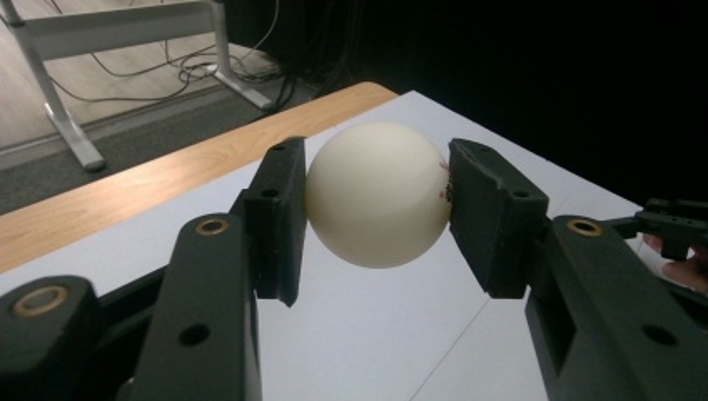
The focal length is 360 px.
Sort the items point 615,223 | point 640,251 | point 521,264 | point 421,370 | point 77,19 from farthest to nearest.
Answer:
point 77,19
point 640,251
point 615,223
point 421,370
point 521,264

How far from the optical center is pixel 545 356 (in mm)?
73

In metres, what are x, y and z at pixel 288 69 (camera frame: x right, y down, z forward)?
(-0.363, -0.740, 2.045)

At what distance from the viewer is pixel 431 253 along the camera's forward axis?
1.237 feet

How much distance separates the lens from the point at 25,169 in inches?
50.59

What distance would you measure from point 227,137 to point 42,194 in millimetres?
1127

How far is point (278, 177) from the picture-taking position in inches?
3.56

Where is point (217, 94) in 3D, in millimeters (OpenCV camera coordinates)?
(-695, -546, 1864)

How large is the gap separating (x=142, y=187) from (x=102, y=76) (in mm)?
1885

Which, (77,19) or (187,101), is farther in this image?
(187,101)

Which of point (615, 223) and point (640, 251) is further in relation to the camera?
point (640, 251)

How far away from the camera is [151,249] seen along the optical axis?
33.2cm

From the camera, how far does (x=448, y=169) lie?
0.12 metres

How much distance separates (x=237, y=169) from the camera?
0.43 meters

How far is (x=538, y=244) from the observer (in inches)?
3.18

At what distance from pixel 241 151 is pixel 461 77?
1063mm

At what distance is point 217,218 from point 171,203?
340mm

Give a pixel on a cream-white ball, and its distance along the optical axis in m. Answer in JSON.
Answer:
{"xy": [379, 196], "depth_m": 0.102}
